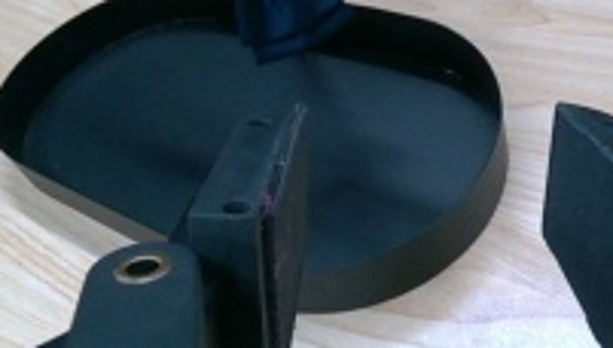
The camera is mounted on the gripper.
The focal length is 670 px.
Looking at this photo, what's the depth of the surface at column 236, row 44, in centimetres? 40.4 cm, roughly.
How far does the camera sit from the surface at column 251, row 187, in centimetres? It's roughly 8.0 cm from the lens.
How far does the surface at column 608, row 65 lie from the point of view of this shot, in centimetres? It's about 30.5 cm away.
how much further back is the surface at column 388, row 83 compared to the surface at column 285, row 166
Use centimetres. The gap is 25.0 cm.
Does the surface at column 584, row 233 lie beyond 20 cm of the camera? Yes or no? No.
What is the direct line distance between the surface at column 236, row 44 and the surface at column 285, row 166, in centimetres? Approximately 32.8 cm.
